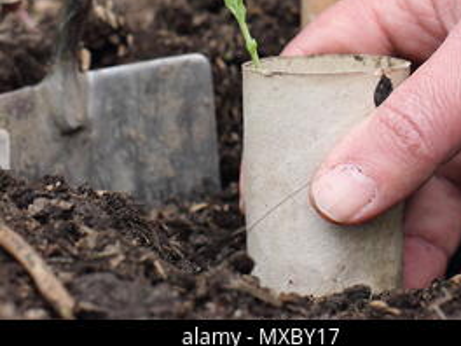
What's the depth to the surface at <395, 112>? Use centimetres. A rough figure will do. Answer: approximately 50 cm
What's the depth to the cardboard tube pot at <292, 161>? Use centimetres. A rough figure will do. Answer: approximately 51 cm
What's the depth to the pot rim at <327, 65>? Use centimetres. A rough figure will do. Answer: approximately 52 cm
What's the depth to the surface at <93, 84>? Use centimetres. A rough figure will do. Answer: approximately 60 cm
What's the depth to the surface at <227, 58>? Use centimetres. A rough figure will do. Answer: approximately 65 cm
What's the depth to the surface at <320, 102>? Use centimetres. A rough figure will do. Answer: approximately 50 cm
